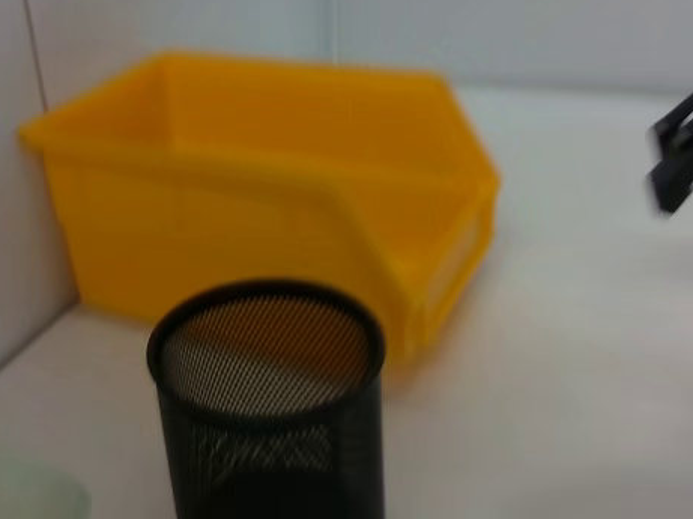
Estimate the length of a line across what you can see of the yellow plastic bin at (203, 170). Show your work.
Real span: about 24.1 cm
Edges: (50, 189), (492, 226)
Span in the image = sqrt((492 - 50)^2 + (226 - 189)^2) = 444 px
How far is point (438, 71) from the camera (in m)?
0.82
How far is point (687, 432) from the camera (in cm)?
40.5
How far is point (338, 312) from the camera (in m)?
0.34
